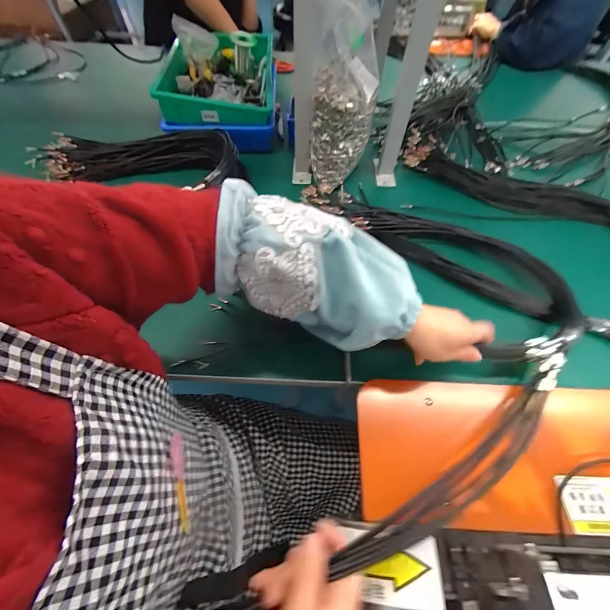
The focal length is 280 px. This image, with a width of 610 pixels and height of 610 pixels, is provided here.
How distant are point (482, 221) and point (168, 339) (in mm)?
605

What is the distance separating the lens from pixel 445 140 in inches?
26.21

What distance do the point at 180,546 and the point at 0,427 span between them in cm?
16.2

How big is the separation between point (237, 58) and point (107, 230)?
76.0 cm

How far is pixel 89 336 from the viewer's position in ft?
0.630

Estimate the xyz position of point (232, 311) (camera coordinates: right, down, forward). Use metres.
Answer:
(-0.114, 0.010, 0.449)

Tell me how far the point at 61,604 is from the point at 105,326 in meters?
0.149

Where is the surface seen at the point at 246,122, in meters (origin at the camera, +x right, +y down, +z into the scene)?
(-0.125, -0.394, 0.621)

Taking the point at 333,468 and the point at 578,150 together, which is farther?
the point at 578,150

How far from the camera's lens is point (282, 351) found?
1.325 feet

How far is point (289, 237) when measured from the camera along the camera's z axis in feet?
0.898

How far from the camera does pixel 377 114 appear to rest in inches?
30.14

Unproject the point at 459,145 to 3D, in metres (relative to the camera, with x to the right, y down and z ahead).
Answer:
(0.360, -0.368, 0.661)

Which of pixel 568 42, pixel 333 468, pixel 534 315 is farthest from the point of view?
pixel 568 42

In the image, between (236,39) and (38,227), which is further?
(236,39)

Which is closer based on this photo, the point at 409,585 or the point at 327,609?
the point at 327,609

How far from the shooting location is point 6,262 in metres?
0.158

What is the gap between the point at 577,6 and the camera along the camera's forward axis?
35.56 inches

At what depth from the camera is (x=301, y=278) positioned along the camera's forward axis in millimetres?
279

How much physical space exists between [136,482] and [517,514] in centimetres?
35.2

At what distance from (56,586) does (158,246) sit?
207mm

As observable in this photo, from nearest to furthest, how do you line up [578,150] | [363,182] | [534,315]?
[534,315] → [363,182] → [578,150]

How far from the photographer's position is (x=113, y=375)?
0.711 ft
